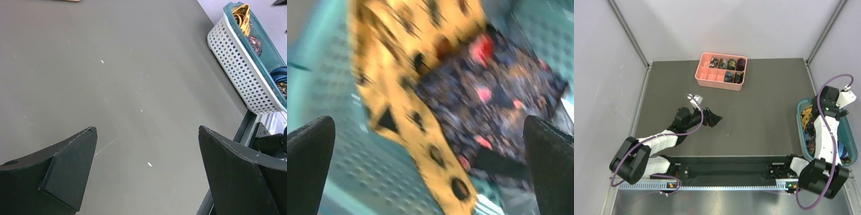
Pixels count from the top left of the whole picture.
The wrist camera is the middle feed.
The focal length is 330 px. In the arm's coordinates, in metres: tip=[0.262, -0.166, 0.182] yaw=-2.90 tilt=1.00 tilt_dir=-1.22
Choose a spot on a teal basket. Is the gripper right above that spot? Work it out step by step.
Teal basket: at (335, 207)
Spot straight below the gripper: (449, 118)
Offset right in the image ≈ -0.076 m
Offset up in the image ≈ -0.061 m
Image right, in the arm's axes = (cos(yaw), sin(yaw)) = (cos(-2.90), sin(-2.90)) = (-0.971, -0.239)
Image up, in the arm's axes = (-sin(yaw), cos(yaw)) = (0.239, -0.971)
Move = offset right × image right + offset up × image up = -0.076 × (-0.971, -0.239) + (-0.061) × (0.239, -0.971) = (0.059, 0.077) m
New position = tip + move = (0.262, -0.166) + (0.059, 0.077) = (0.321, -0.089) m
Distance to move = √(0.059² + 0.077²) = 0.097 m
Lined up (within 0.02 m)? 0.097 ≥ 0.02, so no
